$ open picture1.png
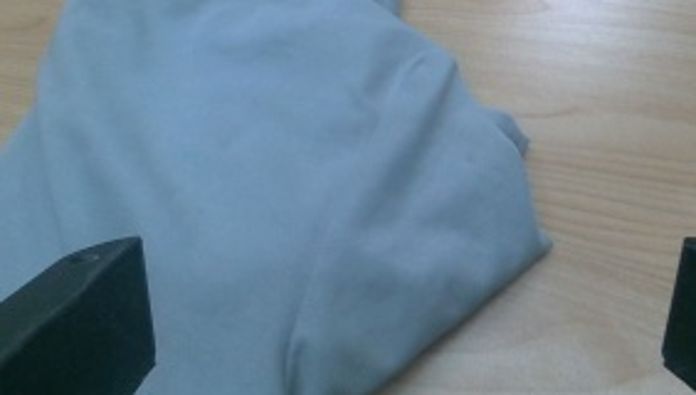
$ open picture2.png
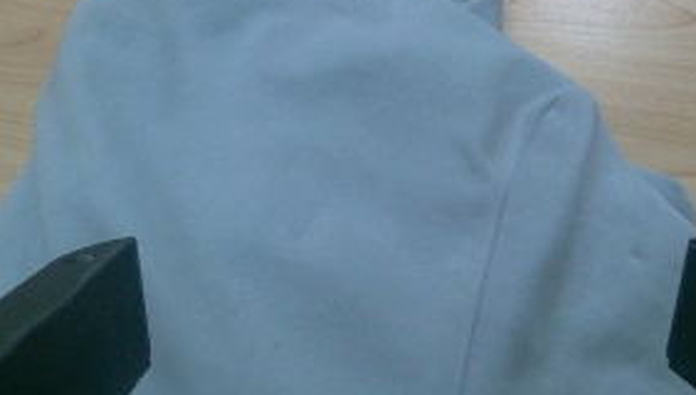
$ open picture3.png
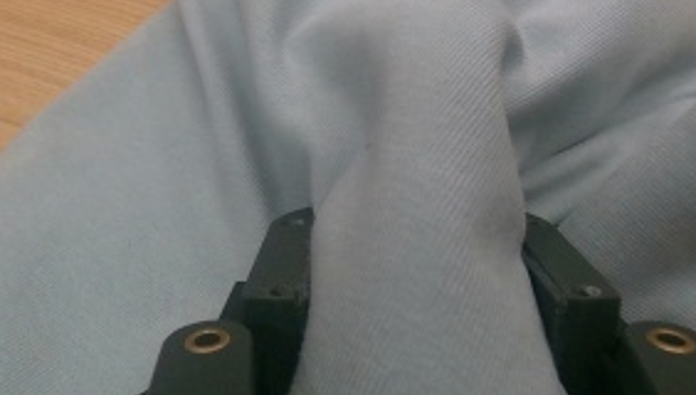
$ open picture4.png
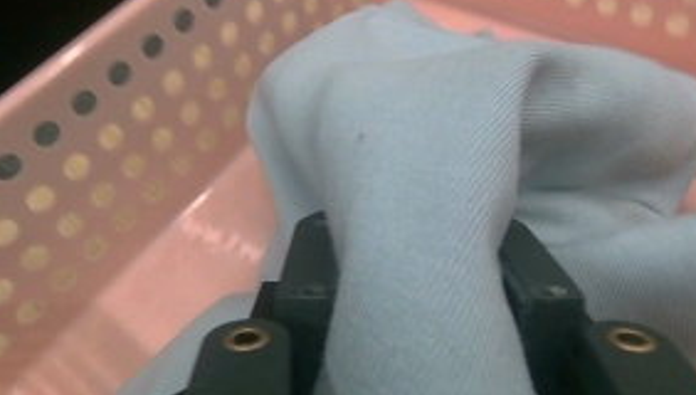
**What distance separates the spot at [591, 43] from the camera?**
25.0 cm

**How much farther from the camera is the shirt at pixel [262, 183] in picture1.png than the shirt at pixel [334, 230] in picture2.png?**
4.2 cm

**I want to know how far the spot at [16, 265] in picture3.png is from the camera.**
10.8 cm

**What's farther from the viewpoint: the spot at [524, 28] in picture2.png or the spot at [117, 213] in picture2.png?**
the spot at [524, 28] in picture2.png

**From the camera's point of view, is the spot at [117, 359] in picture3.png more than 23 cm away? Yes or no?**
no

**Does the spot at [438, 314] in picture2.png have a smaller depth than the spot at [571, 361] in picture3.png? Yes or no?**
no

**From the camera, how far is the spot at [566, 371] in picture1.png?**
17.5 cm

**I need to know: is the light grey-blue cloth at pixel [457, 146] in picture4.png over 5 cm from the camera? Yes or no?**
yes

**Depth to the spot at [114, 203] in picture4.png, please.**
20.0 cm

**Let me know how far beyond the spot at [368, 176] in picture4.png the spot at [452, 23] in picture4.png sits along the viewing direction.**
19.0 cm

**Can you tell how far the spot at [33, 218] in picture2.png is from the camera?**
18.6 cm

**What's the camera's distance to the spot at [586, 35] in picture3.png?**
10.9 cm

